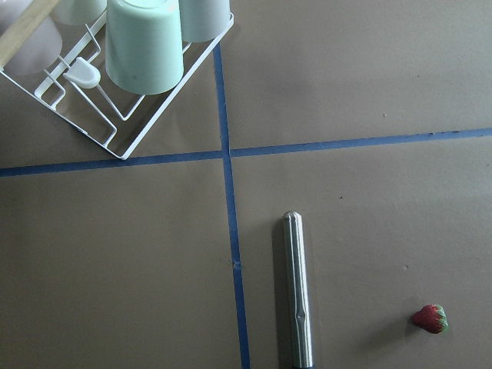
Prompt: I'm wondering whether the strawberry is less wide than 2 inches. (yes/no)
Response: yes

